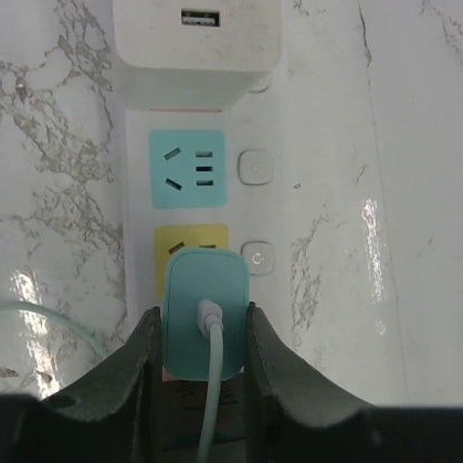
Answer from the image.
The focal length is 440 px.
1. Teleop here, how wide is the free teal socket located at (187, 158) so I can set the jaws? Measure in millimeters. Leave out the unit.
33
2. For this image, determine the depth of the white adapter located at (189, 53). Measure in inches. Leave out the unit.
5.3
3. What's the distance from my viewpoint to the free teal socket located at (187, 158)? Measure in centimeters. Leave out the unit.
19.2
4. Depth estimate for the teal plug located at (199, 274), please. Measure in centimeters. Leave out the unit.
13.9
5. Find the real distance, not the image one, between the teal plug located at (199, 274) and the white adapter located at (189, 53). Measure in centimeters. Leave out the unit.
6.9
